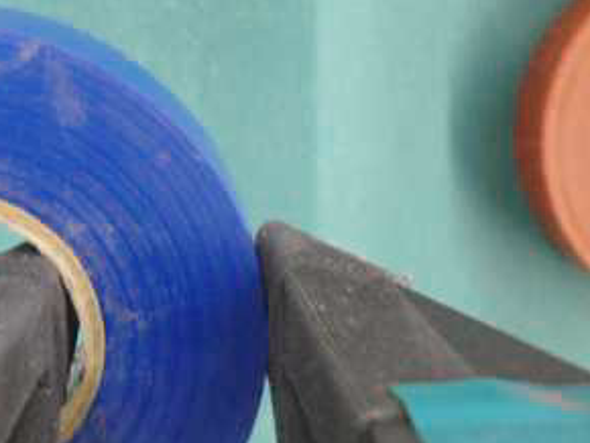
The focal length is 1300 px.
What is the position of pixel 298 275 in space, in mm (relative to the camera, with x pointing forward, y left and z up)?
(128, 0, -5)

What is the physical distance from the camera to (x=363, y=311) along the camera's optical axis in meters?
0.118

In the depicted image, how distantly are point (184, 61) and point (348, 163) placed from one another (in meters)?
0.041

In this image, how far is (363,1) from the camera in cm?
26.8

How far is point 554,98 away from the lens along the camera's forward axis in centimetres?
25.9

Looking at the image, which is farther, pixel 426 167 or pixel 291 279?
pixel 426 167

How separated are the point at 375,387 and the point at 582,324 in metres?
0.200

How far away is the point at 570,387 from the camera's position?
0.101m

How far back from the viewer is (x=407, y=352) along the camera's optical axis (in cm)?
10.7

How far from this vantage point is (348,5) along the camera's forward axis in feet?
0.878

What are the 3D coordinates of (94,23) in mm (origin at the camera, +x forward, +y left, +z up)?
(261, 41, 40)

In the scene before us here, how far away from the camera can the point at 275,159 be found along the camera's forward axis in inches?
10.67

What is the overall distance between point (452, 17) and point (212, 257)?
5.72 inches

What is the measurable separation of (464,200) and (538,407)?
0.627 feet

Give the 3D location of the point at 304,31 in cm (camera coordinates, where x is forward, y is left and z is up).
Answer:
(26.7, -0.2, 3.9)

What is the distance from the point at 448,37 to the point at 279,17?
0.116 ft

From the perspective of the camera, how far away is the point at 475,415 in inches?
3.49

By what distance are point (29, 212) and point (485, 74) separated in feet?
0.515

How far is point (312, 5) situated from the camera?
0.875ft
